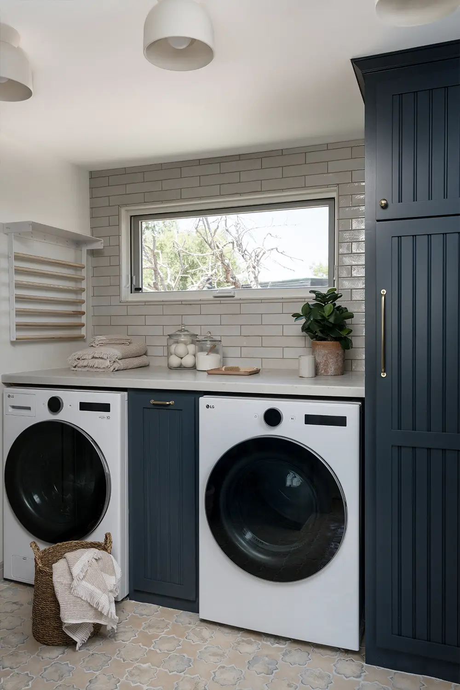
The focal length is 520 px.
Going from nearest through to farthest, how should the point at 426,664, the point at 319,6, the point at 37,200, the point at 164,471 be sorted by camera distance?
1. the point at 319,6
2. the point at 426,664
3. the point at 164,471
4. the point at 37,200

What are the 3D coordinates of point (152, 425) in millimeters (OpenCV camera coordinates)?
(-357, 372, 2395)

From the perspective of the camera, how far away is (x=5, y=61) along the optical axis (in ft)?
5.53

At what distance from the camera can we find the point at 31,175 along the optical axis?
2867mm

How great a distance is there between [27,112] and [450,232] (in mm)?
1961

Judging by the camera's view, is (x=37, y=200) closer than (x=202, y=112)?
No

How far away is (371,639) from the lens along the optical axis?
1991 mm

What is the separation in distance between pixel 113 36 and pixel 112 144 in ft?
3.69

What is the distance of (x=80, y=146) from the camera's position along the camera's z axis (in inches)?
115

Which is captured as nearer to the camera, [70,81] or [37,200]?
[70,81]

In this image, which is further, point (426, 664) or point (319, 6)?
point (426, 664)

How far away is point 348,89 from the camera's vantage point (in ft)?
7.30

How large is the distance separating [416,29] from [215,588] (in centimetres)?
228

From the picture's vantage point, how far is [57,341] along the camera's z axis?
3.13 meters

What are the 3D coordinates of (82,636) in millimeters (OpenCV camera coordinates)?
(-601, 1188, 2107)

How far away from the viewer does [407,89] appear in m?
1.90

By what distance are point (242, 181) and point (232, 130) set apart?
0.38 meters

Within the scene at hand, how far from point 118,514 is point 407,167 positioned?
1.92m

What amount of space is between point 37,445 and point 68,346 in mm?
824

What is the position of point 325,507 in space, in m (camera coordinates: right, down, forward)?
(0.38, 0.64, 2.03)

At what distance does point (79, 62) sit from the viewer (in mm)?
1976

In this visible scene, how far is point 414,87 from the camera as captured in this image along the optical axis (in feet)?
6.20

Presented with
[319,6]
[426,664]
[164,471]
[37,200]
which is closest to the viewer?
[319,6]
